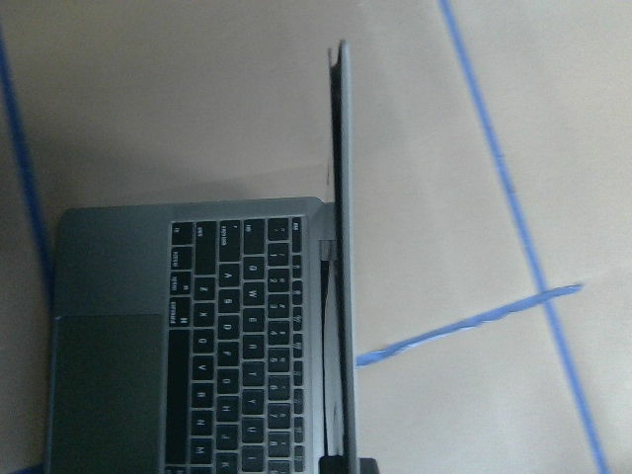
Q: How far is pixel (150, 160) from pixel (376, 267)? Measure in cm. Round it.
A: 21
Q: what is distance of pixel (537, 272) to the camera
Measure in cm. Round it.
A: 41
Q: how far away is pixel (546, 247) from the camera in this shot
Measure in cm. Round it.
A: 41
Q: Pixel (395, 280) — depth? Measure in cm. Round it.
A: 39
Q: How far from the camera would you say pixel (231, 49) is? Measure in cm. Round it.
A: 41
